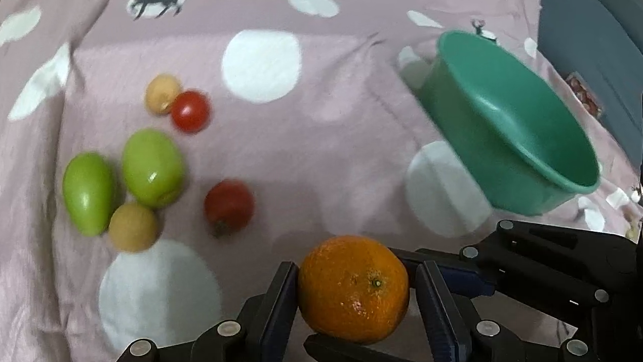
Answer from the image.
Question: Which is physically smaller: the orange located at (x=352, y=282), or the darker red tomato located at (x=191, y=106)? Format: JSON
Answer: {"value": "darker red tomato"}

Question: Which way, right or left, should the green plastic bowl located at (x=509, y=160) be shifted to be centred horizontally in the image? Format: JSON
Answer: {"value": "left"}

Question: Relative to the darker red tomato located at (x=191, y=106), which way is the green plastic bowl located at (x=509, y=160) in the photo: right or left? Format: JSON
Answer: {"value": "right"}

